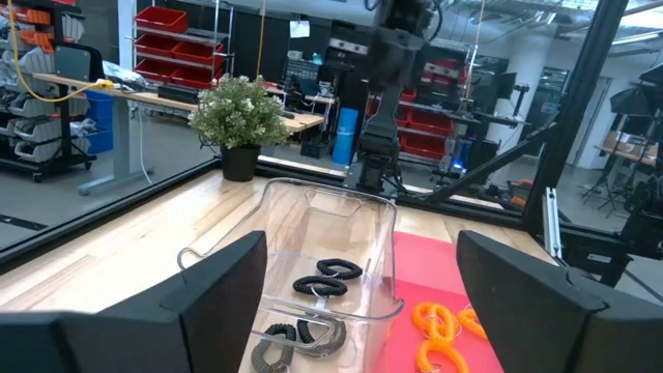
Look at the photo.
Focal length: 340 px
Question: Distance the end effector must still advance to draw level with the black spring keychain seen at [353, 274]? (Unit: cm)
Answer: 29.5 centimetres

